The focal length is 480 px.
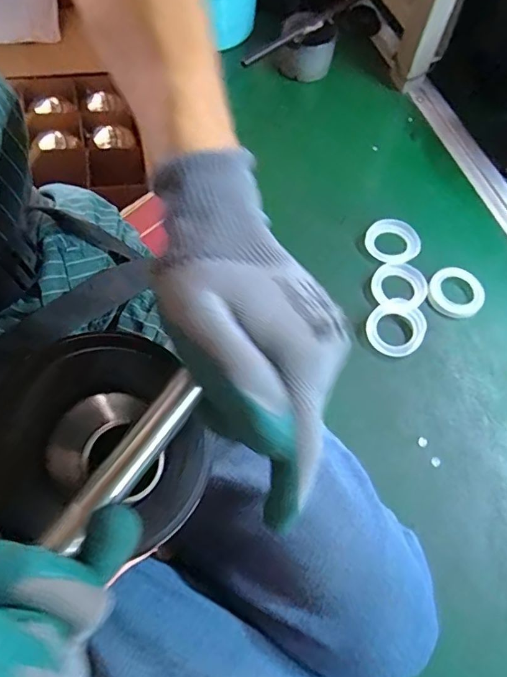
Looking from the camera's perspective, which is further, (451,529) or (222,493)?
(451,529)

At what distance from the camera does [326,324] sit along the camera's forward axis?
0.692ft

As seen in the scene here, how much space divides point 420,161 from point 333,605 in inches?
21.44

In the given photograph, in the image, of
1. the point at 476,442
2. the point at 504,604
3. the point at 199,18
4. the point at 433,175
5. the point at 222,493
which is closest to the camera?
the point at 199,18

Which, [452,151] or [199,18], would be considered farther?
[452,151]

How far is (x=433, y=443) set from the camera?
1.519ft

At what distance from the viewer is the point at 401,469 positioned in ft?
1.493

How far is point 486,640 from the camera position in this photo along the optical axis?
16.11 inches

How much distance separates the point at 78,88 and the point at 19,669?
43.11 inches

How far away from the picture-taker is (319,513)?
0.978 feet

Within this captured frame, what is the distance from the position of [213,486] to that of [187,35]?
268mm

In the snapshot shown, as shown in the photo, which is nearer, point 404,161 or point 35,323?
point 35,323

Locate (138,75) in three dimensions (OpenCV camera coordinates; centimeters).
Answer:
(-5.8, -13.2, 23.7)

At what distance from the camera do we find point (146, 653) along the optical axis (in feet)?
0.885

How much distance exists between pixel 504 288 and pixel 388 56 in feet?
1.328

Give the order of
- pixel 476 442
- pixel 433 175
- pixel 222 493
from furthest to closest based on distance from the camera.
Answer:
pixel 433 175 → pixel 476 442 → pixel 222 493

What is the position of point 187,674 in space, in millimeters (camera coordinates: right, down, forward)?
(-36, 183, 266)

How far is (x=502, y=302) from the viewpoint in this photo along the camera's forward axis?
545mm

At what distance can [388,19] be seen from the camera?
72.1cm

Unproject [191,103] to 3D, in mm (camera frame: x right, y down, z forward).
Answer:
(-30, -113, 228)

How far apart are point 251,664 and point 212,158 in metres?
0.277

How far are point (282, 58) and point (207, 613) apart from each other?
67.1 centimetres

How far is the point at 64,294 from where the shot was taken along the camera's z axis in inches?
14.47
